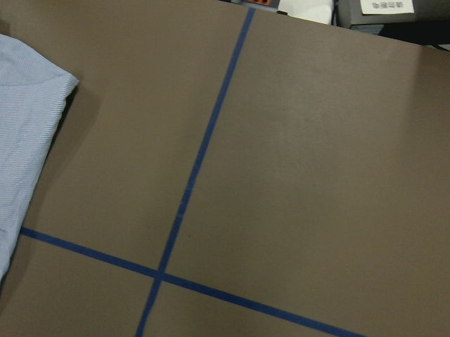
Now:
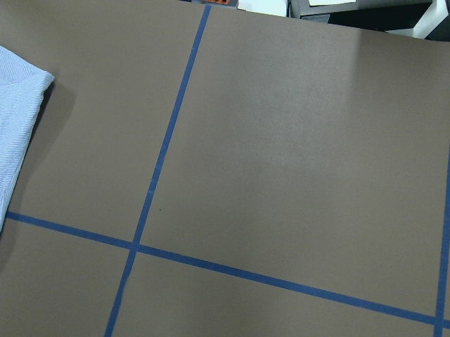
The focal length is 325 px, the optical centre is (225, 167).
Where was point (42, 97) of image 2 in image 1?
[64, 104]
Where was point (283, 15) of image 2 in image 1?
[328, 22]
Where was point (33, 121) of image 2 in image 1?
[53, 130]
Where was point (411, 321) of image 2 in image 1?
out of view
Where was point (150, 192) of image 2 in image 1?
[178, 215]
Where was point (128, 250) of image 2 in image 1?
[152, 279]
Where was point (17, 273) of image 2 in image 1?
[31, 296]
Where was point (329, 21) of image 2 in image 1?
[381, 33]
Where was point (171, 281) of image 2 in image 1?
[199, 318]
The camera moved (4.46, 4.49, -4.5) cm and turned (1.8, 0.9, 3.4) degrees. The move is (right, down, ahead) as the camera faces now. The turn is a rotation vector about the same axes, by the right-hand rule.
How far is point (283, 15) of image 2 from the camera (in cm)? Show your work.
Match in image 1: (328, 22)
Lens distortion: small
Corrected for the turn = (328, 22) rotated by (-1.8, -0.9, -3.4) degrees = (313, 29)
Shift in x = 313 - 283 = 30 px
Pixels from centre = 313 - 225 = 88 px
Depth = (focal length * move right - pixels from centre * move ahead) / shift = (325 * 4.46 - 88 * (-4.5)) / 30 = (1449.5 - (-396)) / 30 = 1845.5 / 30 = 61.5 cm
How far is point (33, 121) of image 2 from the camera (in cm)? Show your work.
Match in image 1: (53, 130)
Lens distortion: small
Corrected for the turn = (53, 130) rotated by (-1.8, -0.9, -3.4) degrees = (45, 150)
Shift in y = 150 - 121 = 29 px
Pixels from centre = 150 - 167 = -17 px
Depth = (focal length * move down - pixels from centre * move ahead) / shift = (325 * 4.49 - (-17) * (-4.5)) / 29 = (1459.25 - 76.5) / 29 = 1382.75 / 29 = 47.7 cm
